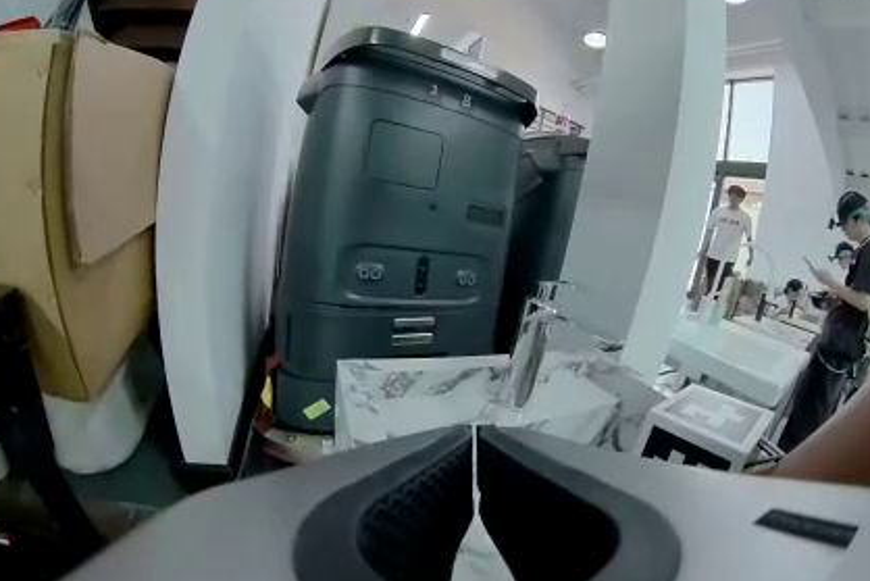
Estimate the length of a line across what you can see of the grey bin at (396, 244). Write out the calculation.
True span ~ 51.9 cm
Opposite edges: (288, 219), (505, 260)
Apparent span = sqrt((505 - 288)**2 + (260 - 219)**2) = 221 px
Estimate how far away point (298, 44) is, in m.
0.872
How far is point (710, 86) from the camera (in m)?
0.544
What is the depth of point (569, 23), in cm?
406.2
